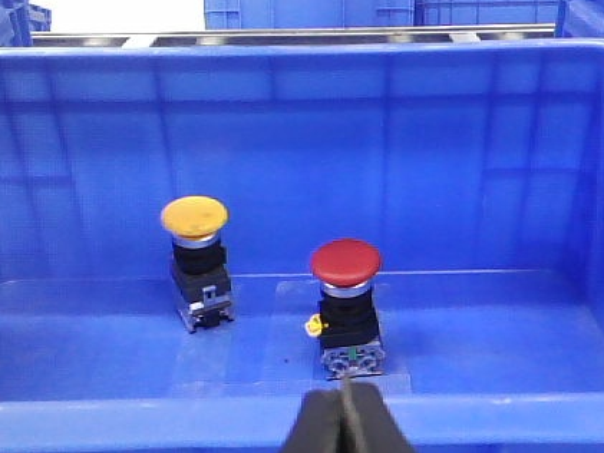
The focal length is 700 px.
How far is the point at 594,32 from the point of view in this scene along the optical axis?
56.9 cm

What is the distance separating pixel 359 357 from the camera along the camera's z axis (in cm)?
40.0

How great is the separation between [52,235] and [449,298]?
0.887 feet

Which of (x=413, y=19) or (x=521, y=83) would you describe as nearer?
(x=521, y=83)

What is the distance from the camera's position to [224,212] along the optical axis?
1.394ft

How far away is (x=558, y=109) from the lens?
436 mm

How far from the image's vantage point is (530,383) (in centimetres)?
39.4

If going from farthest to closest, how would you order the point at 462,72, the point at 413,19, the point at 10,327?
the point at 413,19 > the point at 10,327 > the point at 462,72

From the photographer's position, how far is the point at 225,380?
415 millimetres

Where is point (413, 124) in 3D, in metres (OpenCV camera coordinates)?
(0.070, -0.064, 0.441)

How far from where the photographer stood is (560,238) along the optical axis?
47.6 centimetres

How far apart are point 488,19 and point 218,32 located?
0.889 meters

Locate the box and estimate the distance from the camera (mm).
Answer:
(258, 425), 151 mm

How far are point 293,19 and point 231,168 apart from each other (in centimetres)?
108.6

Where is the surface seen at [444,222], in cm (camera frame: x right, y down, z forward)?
(9.6, -0.2, 47.5)

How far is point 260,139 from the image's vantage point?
0.448 meters

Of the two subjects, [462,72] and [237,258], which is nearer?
[462,72]

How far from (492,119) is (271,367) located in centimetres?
20.5

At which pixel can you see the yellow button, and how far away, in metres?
[194,260], 0.425 metres
